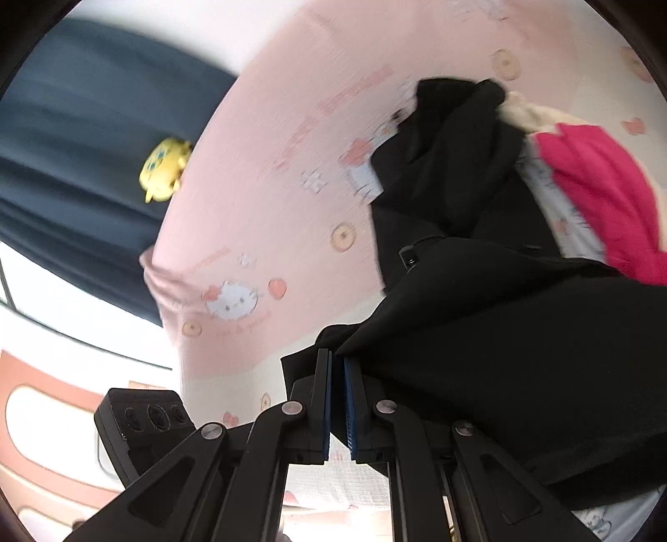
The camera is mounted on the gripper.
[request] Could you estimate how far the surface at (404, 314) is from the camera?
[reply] 0.115 meters.
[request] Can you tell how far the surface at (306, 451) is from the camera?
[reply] That's 0.065 meters.
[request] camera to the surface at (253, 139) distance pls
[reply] It's roughly 0.443 meters from the lens.
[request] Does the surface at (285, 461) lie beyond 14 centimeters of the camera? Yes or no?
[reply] no
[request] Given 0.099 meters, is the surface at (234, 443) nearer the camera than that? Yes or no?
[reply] yes
